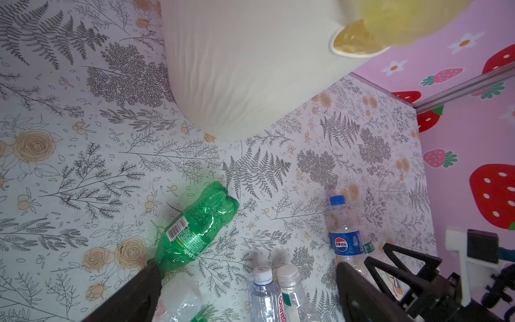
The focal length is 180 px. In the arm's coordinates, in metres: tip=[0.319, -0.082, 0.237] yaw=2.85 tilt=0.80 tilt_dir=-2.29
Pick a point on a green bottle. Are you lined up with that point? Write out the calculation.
Green bottle: pixel (188, 235)
Where the gripper would land if it went straight down: (199, 239)
Offset right in the picture ≈ -0.014 m
Offset up in the picture ≈ 0.005 m
Picture right, in the arm's axes = (cos(yaw), sin(yaw)) = (cos(2.85), sin(2.85)) = (-0.958, 0.287)
Picture up, in the arm's axes = (-sin(yaw), cos(yaw)) = (-0.287, -0.958)
Move = offset right × picture right + offset up × picture up = -0.014 × (-0.958, 0.287) + 0.005 × (-0.287, -0.958) = (0.012, -0.009) m
Goal = tip + move = (0.319, -0.082) + (0.012, -0.009) = (0.331, -0.091) m
Distance to move = √(0.012² + (-0.009)²) = 0.015 m
Lined up (within 0.02 m)? 0.015 < 0.02, so yes
